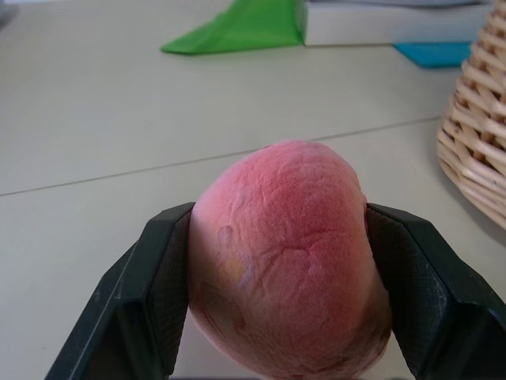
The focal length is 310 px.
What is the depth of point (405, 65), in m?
0.28
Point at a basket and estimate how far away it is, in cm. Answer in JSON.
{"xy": [471, 134], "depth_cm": 14.9}
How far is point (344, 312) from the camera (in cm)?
6.8
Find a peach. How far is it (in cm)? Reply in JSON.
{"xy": [288, 297], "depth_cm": 6.8}
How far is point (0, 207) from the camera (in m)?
0.17
